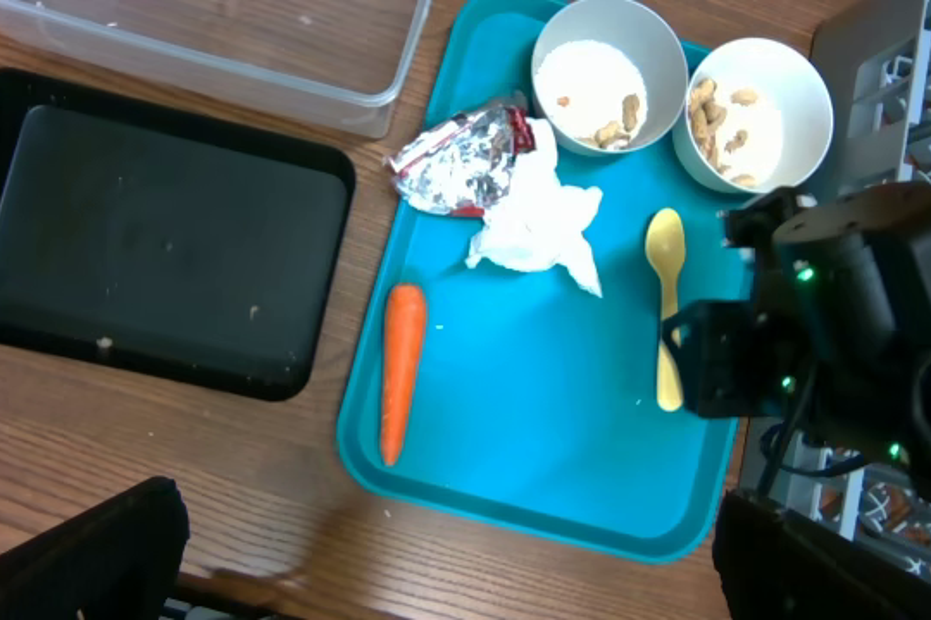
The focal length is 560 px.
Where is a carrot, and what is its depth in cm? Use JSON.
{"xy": [406, 310], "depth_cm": 40.8}
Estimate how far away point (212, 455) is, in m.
0.419
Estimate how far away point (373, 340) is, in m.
0.422
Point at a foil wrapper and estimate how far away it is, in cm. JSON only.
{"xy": [452, 169], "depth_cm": 41.4}
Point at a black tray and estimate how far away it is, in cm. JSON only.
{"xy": [142, 217], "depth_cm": 42.0}
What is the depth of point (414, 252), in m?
0.438
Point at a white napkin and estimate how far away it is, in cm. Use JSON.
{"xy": [531, 240], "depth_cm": 41.4}
